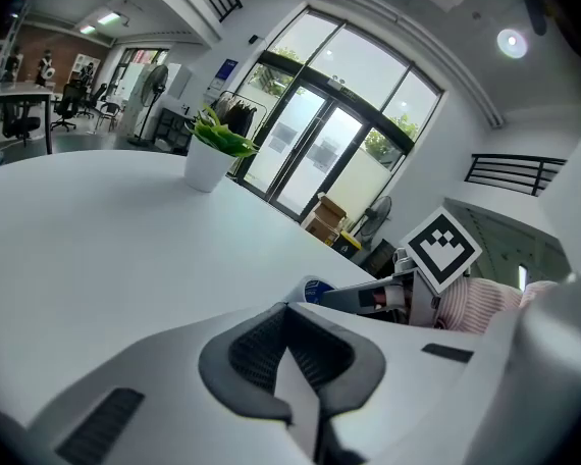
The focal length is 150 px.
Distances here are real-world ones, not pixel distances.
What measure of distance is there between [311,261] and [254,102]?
2949 mm

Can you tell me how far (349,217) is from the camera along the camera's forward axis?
9.899ft

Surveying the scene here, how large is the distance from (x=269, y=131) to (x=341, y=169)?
1.561m

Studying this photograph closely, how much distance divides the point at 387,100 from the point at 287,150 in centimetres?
222.5

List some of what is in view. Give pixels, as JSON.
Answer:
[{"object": "roll", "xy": [314, 291]}]

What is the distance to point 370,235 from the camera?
2.807 metres

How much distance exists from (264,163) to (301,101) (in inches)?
55.02

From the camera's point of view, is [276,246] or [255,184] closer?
[276,246]

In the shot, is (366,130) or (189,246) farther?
(366,130)

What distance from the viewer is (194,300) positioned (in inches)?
5.49

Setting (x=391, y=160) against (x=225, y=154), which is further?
(x=391, y=160)

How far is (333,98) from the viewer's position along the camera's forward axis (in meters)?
2.231

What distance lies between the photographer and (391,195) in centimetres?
253.2

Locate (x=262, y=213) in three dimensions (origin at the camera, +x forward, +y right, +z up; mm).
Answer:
(421, -78, 53)

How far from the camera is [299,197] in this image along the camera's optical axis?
9.850 feet

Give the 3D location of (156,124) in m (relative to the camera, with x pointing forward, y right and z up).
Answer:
(1.994, -2.570, 2.077)

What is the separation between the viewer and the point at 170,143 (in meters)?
2.259

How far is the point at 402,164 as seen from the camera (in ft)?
8.058
